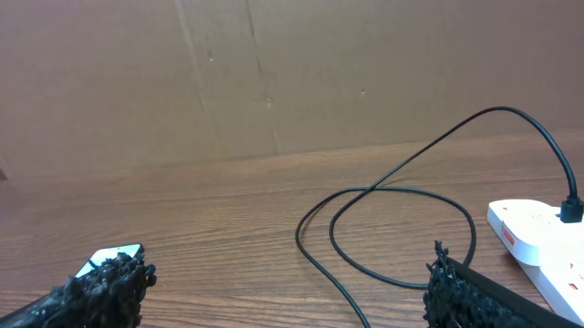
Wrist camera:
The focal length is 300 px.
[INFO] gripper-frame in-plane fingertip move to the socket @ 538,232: 21.9 cm right and 9.3 cm down
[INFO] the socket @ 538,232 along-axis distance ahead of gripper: 14.0 cm
